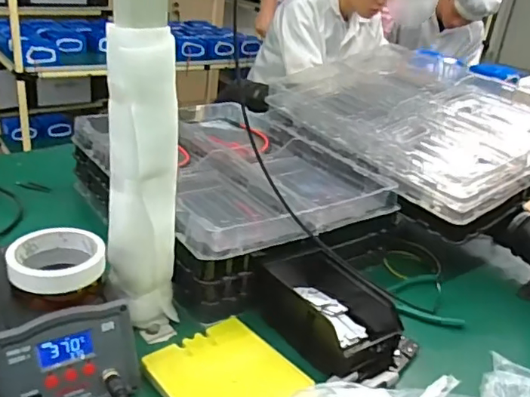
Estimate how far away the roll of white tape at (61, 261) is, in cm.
56.3
